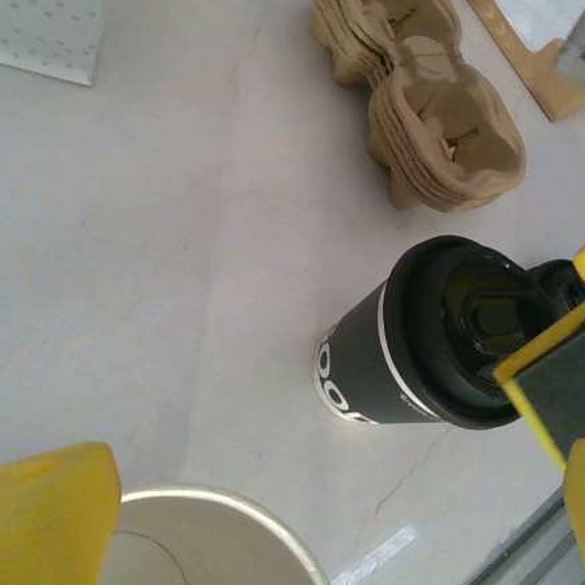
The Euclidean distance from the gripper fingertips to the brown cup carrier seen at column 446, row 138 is 351 mm.
